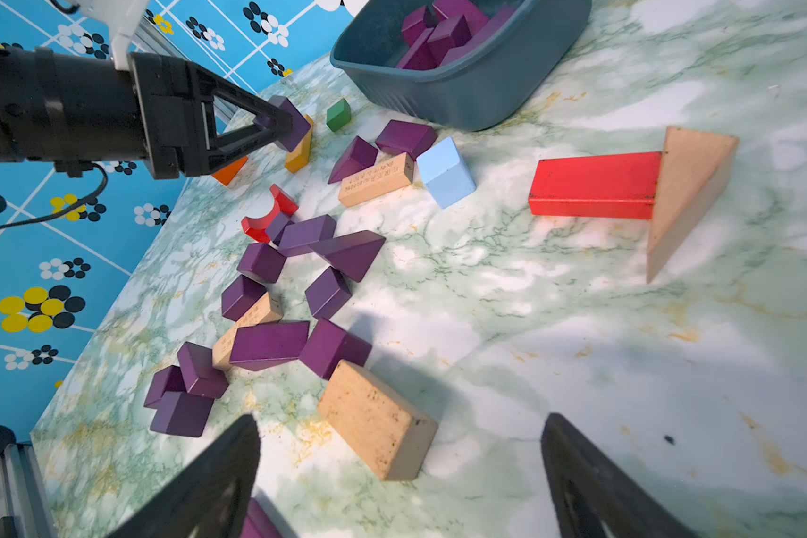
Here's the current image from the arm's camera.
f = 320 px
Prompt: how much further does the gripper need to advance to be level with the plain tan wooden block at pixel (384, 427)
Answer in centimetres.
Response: 3.8 cm

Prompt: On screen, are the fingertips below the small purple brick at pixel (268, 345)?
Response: Yes

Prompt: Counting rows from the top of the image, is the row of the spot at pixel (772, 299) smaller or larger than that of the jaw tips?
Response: Smaller

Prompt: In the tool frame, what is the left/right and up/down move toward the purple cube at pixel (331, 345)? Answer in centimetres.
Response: 3.8 cm left / 4.8 cm down

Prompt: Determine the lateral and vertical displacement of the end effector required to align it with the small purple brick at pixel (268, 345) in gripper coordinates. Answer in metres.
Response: 0.099 m left / 0.086 m down

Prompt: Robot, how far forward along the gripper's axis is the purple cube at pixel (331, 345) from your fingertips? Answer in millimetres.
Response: 88 mm

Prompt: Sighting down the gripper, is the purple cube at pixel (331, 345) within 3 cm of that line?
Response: No

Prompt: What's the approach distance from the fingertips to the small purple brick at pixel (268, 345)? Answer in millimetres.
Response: 129 mm

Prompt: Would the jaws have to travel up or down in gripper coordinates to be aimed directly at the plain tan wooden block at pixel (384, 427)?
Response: Down

